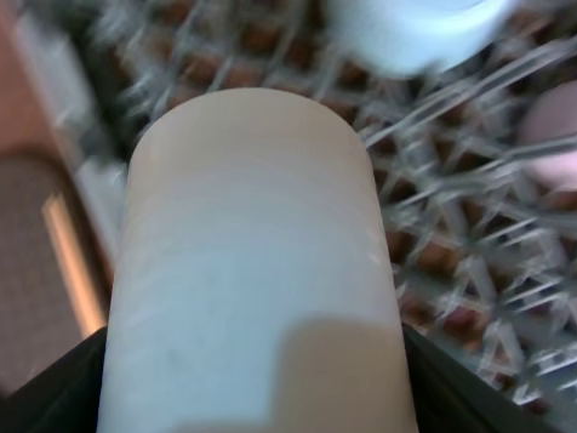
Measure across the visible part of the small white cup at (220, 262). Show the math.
True size ≈ 6.0 cm
Opposite edges: (118, 262), (389, 262)
Apparent size = 389 − 118 = 271 px
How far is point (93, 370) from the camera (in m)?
0.078
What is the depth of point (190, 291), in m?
0.071
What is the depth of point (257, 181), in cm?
7.9
